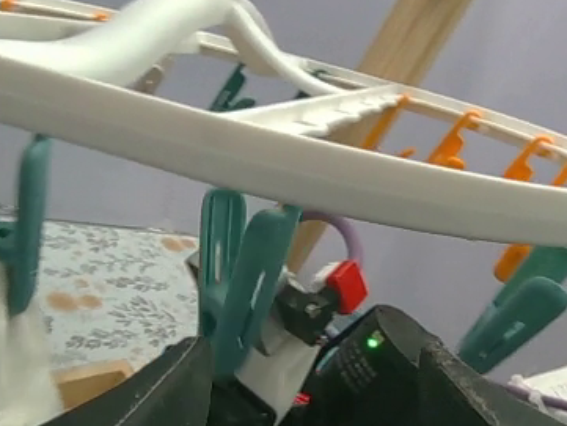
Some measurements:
Answer this for the image: the spot at pixel column 90, row 134 closer to the camera than the teal clip @ column 242, row 280?
=> Yes.
Tell me the distance between the spot at pixel column 145, row 235 and the spot at pixel column 117, row 390.
=> 38.7 inches.
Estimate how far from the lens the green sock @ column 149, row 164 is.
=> Green sock not visible.
Is the spot at pixel column 515, row 406 or the spot at pixel column 418, row 272 the nearer one?
=> The spot at pixel column 515, row 406.
